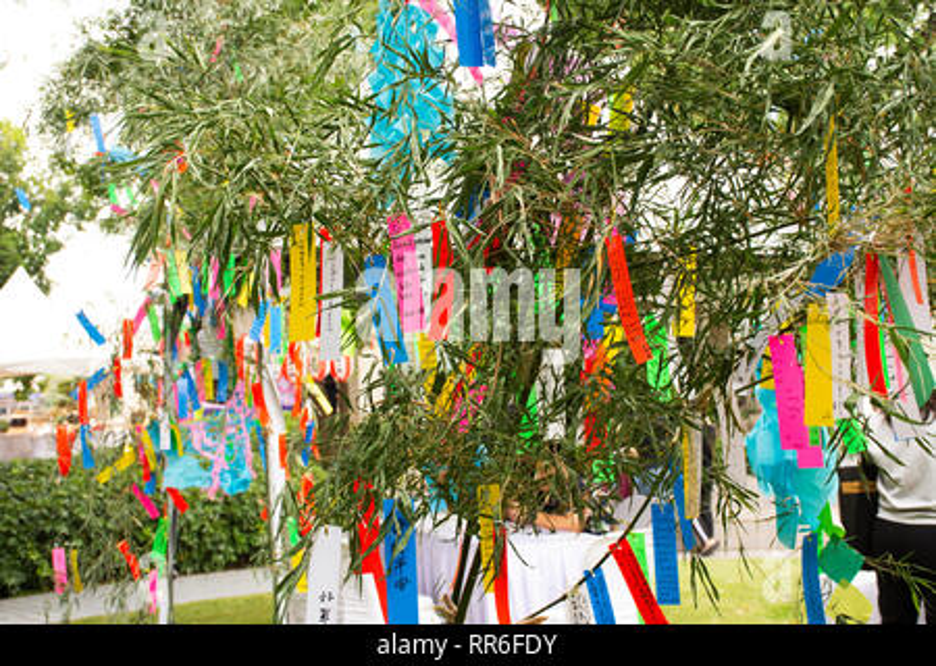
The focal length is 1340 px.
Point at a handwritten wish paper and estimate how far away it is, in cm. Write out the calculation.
Location: (627, 298)
Edge pixels: (612, 232), (641, 363)
Size in pixels = √((641 - 612)² + (363 - 232)²) = 134 px
True size ≈ 16.2 cm
Depth = focal length × true size / size in pixels = 1340 × 16.2 / 134 = 162.0 cm
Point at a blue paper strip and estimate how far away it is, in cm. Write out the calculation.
Location: (400, 569)
Edge pixels: (392, 500), (406, 623)
Size in pixels = √((406 - 392)² + (623 - 500)²) = 124 px
True size ≈ 17.0 cm
Depth = focal length × true size / size in pixels = 1340 × 17.0 / 124 = 183.7 cm
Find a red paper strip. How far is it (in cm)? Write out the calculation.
Location: (872, 327)
Edge pixels: (870, 254), (878, 394)
Size in pixels = √((878 - 870)² + (394 - 254)²) = 140 px
True size ≈ 17.8 cm
Depth = focal length × true size / size in pixels = 1340 × 17.8 / 140 = 170.4 cm
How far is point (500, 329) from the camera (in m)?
1.71
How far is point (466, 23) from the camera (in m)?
1.71
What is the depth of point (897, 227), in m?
1.60
